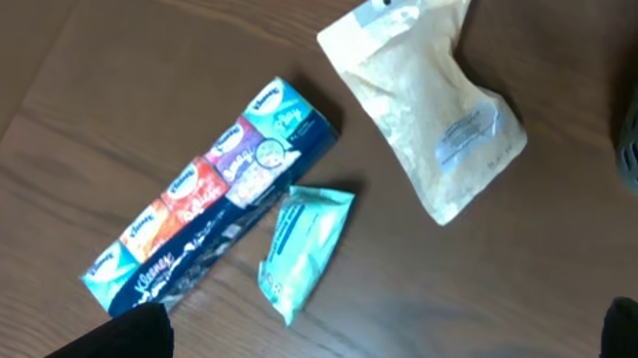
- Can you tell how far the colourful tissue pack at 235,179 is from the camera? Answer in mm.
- The depth is 402 millimetres.
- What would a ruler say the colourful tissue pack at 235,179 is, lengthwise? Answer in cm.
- I'd put the colourful tissue pack at 235,179 at 26.2 centimetres.
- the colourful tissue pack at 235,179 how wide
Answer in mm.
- That'd be about 81 millimetres.
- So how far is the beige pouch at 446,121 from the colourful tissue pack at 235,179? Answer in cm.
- Roughly 19.6 centimetres in a straight line.
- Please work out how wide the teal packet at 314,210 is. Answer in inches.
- Close to 2.0 inches.
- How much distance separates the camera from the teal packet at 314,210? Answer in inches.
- Looks like 15.5 inches.
